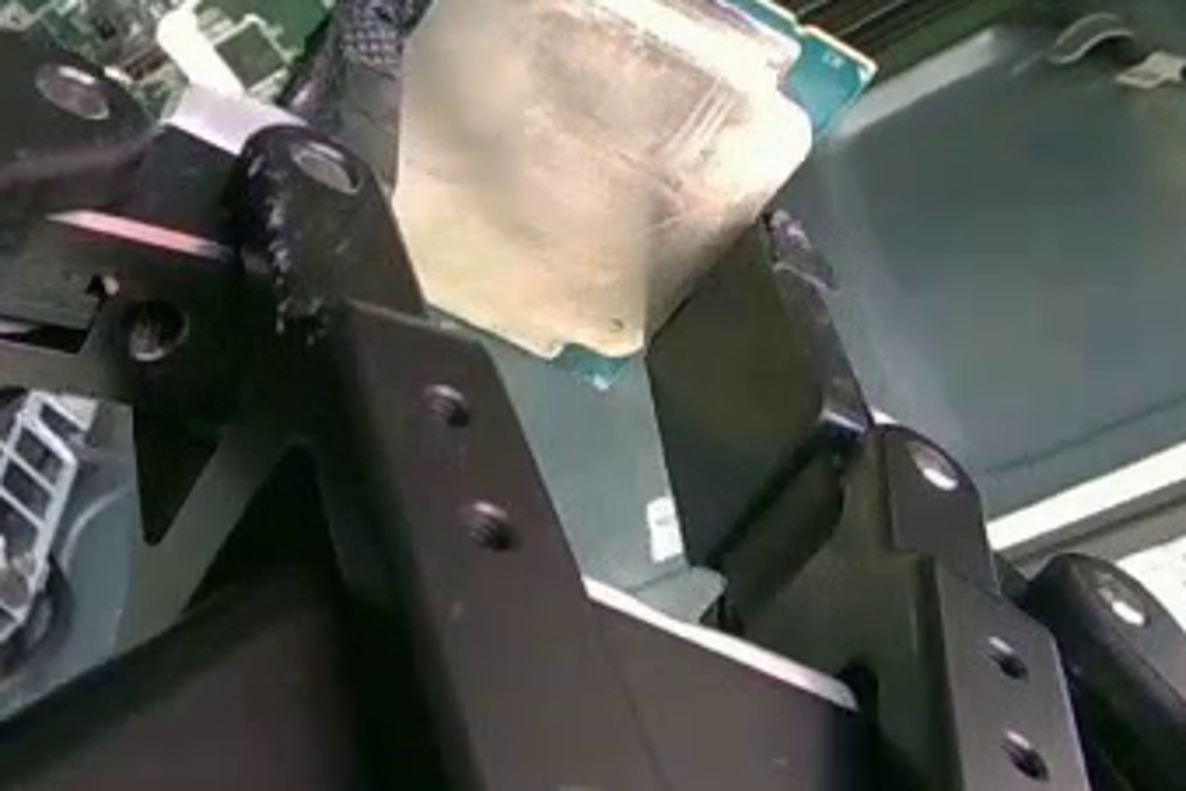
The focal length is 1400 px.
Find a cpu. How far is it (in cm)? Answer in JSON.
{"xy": [593, 152], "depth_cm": 14.4}
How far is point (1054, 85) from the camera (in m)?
0.312
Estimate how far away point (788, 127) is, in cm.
14.2
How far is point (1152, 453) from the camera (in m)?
0.215
